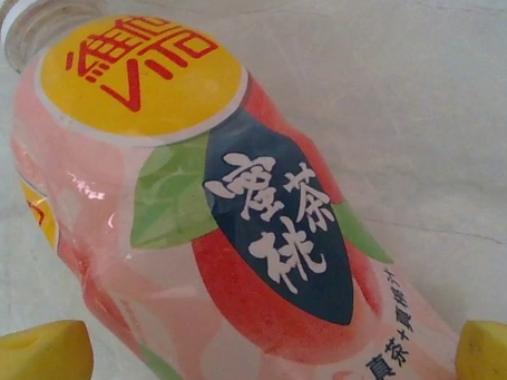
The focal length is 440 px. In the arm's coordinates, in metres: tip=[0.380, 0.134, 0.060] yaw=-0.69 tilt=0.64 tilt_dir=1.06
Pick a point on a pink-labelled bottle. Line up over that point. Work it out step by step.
Pink-labelled bottle: pixel (207, 232)
Where the gripper would land: (274, 346)
Offset right in the picture: about -0.011 m
Offset up in the picture: about 0.024 m
Picture right, in the arm's axes = (cos(yaw), sin(yaw)) = (cos(-0.69), sin(-0.69)) = (0.771, -0.637)
Picture up, in the arm's axes = (-sin(yaw), cos(yaw)) = (0.637, 0.771)
Move = offset right * picture right + offset up * picture up = -0.011 * (0.771, -0.637) + 0.024 * (0.637, 0.771) = (0.007, 0.026) m
New position = tip + move = (0.380, 0.134) + (0.007, 0.026) = (0.387, 0.160) m
Distance to move = sqrt(0.007^2 + 0.026^2) = 0.027 m
Lined up already (within 0.02 m)? 0.027 >= 0.02, so no
